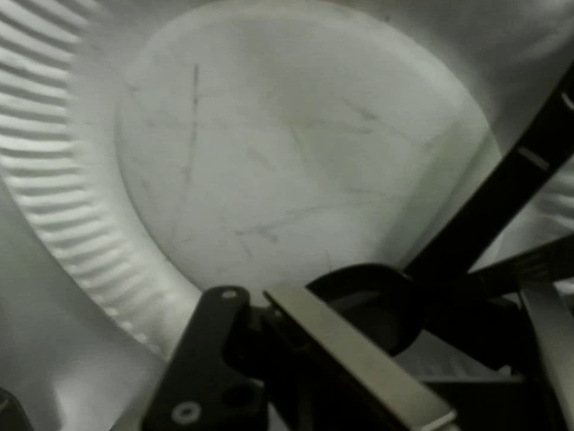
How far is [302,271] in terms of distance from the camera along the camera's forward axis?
0.617 feet

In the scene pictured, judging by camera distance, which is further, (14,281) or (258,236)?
(14,281)

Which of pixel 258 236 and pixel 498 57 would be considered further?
pixel 258 236

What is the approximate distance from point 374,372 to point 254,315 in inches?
1.65

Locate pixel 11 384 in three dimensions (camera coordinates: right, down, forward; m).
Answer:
(-0.277, 0.170, 0.470)

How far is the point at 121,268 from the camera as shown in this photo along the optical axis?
0.23m

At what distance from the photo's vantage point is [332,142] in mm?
146

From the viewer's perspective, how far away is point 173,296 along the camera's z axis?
0.23 meters

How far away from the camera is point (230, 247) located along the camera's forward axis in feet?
0.66

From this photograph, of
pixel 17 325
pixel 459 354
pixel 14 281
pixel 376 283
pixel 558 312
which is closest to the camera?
pixel 558 312

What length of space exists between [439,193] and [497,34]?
5.0cm

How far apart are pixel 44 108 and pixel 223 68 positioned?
88 mm

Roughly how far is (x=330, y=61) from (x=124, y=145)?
0.338 feet

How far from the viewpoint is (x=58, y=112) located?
0.625ft

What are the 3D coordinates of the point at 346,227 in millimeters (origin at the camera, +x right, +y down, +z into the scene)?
(22, 4, 163)

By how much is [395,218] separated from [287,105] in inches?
2.11

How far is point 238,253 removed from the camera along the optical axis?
0.20 meters

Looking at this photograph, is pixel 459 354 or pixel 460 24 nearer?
pixel 460 24

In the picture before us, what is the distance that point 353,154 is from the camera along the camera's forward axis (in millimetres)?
145

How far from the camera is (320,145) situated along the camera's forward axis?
0.489ft

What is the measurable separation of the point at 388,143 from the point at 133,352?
0.803 ft

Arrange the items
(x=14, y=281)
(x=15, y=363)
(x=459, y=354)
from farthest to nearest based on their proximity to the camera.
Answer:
(x=15, y=363), (x=14, y=281), (x=459, y=354)

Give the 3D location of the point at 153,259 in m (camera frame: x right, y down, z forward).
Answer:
(-0.065, 0.022, 0.224)
